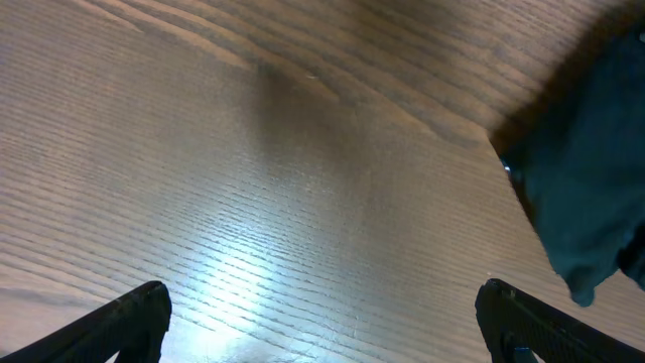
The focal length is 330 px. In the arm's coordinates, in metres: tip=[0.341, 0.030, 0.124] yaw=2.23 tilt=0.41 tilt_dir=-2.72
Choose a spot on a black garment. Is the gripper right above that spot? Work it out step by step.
Black garment: at (576, 162)
Where the gripper would land: (303, 219)
Error right in the picture ≈ 0.196 m
Error up in the picture ≈ 0.042 m
Picture right, in the arm's axes = (cos(yaw), sin(yaw)) = (cos(2.23), sin(2.23)) = (-0.612, 0.790)
Picture up, in the arm's axes = (-sin(yaw), cos(yaw)) = (-0.790, -0.612)
Move = error right · picture right + error up · picture up = 0.196 · (-0.612, 0.790) + 0.042 · (-0.790, -0.612) = (-0.153, 0.129) m
Target = tip + move = (0.341, 0.030) + (-0.153, 0.129) = (0.188, 0.159) m
Length of the move = √((-0.153)² + 0.129²) = 0.200 m
Lined up (within 0.02 m)? 0.200 ≥ 0.02, so no
